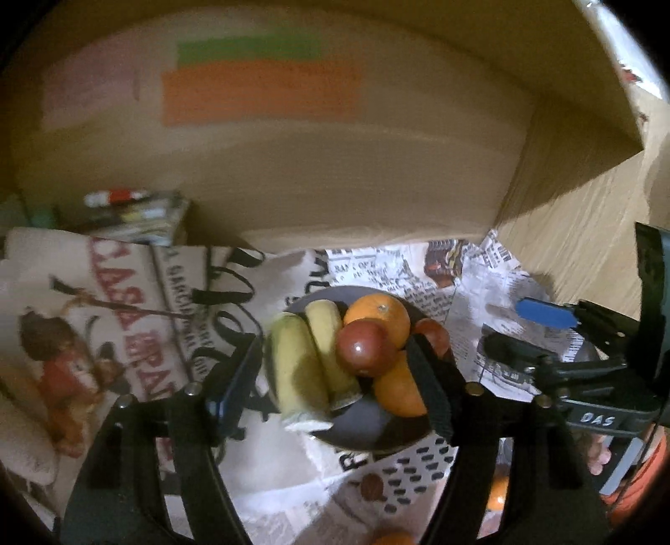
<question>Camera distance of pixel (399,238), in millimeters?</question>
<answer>382</answer>
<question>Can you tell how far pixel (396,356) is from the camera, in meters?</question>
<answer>0.201</answer>
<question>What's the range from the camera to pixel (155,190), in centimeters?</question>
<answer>22.2</answer>
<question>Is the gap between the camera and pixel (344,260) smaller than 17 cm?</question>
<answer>no</answer>
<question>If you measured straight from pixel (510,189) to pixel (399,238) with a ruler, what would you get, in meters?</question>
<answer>0.239</answer>
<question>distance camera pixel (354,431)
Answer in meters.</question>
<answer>0.186</answer>
